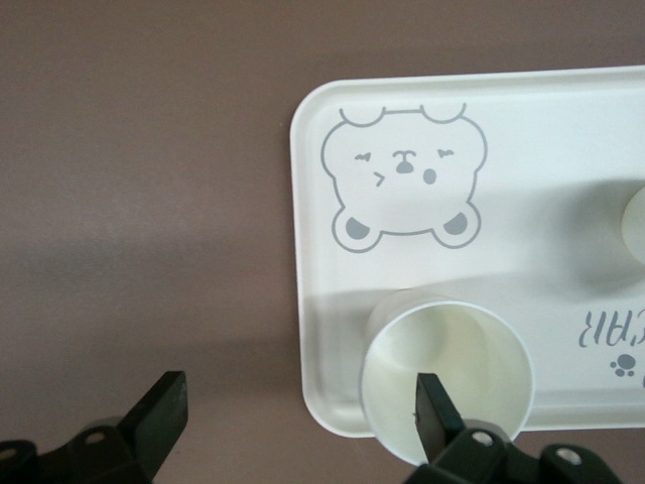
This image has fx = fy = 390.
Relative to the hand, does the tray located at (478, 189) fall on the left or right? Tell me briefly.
Right, that's it.
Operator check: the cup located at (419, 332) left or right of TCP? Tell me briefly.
Right for the cup located at (419, 332).
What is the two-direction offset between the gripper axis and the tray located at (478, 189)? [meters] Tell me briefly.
The gripper should go 0.106 metres right and 0.091 metres up.
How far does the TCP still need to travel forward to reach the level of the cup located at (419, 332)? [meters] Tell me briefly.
About 0.088 metres.
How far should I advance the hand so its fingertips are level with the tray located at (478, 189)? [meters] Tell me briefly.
0.090 metres forward.
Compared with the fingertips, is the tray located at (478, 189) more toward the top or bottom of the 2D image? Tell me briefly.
The tray located at (478, 189) is closer to the top edge than the fingertips.
